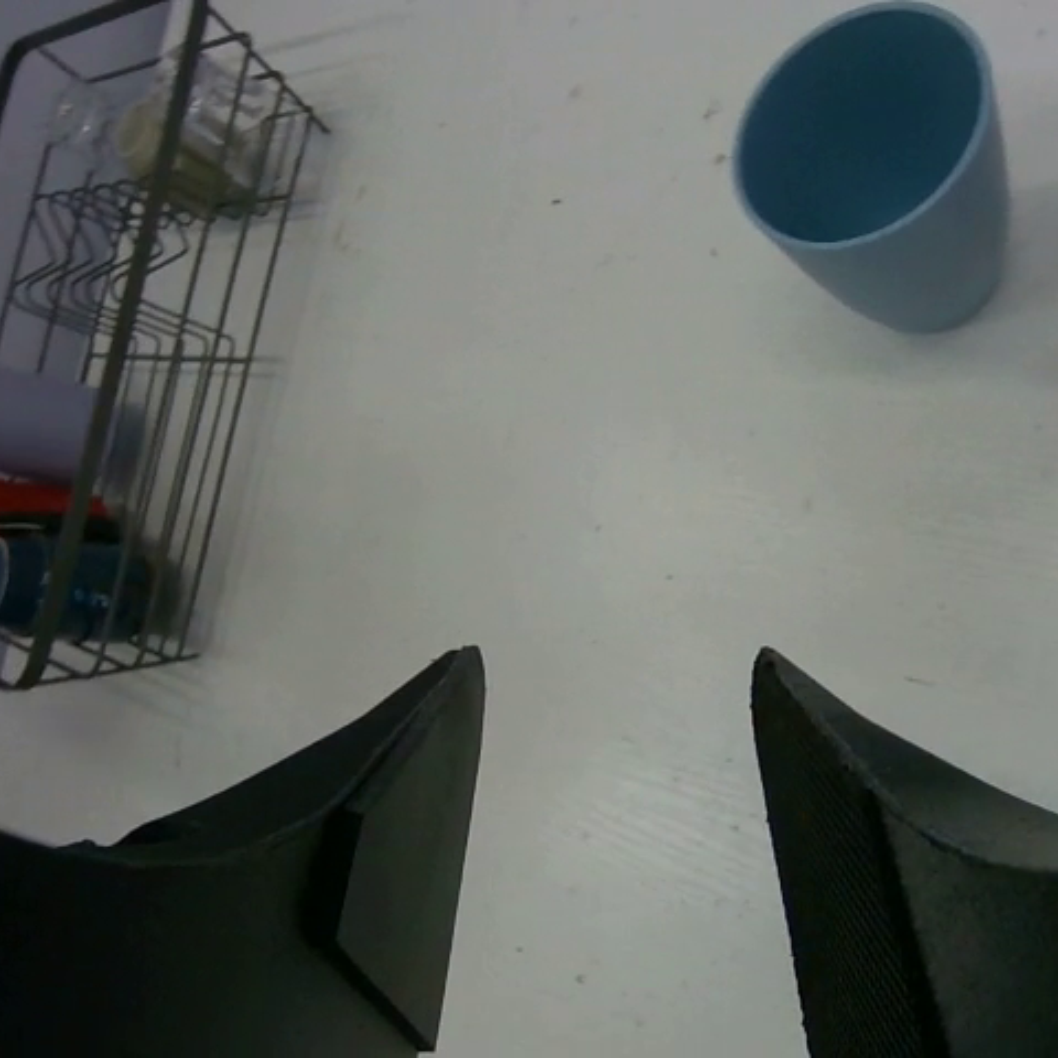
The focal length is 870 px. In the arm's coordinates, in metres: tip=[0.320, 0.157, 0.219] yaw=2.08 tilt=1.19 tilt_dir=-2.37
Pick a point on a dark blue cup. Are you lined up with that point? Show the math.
Dark blue cup: at (871, 155)
Going straight down, the gripper lands at: (922, 700)
Error right in the picture ≈ 0.010 m, after correcting for the viewing angle (in raw pixels, the point is left of the landing spot)
Error up in the picture ≈ 0.192 m
Picture right, in the arm's axes = (cos(yaw), sin(yaw)) = (cos(2.08), sin(2.08)) = (-0.487, 0.873)
Picture up, in the arm's axes = (-sin(yaw), cos(yaw)) = (-0.873, -0.487)
Move = error right · picture right + error up · picture up = 0.010 · (-0.487, 0.873) + 0.192 · (-0.873, -0.487) = (-0.172, -0.085) m
Target = tip + move = (0.320, 0.157) + (-0.172, -0.085) = (0.148, 0.072) m
Length of the move = √((-0.172)² + (-0.085)²) = 0.192 m
Lined up (within 0.02 m)? 0.192 ≥ 0.02, so no
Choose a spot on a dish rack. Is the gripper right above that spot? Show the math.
Dish rack: at (131, 292)
Going straight down, the gripper lands at: (922, 700)
Error right in the picture ≈ -0.361 m
Error up in the picture ≈ 0.217 m
Picture right, in the arm's axes = (cos(yaw), sin(yaw)) = (cos(2.08), sin(2.08)) = (-0.487, 0.873)
Picture up, in the arm's axes = (-sin(yaw), cos(yaw)) = (-0.873, -0.487)
Move = error right · picture right + error up · picture up = -0.361 · (-0.487, 0.873) + 0.217 · (-0.873, -0.487) = (-0.014, -0.421) m
Target = tip + move = (0.320, 0.157) + (-0.014, -0.421) = (0.306, -0.264) m
Length of the move = √((-0.014)² + (-0.421)²) = 0.421 m
Lined up (within 0.02 m)? 0.421 ≥ 0.02, so no
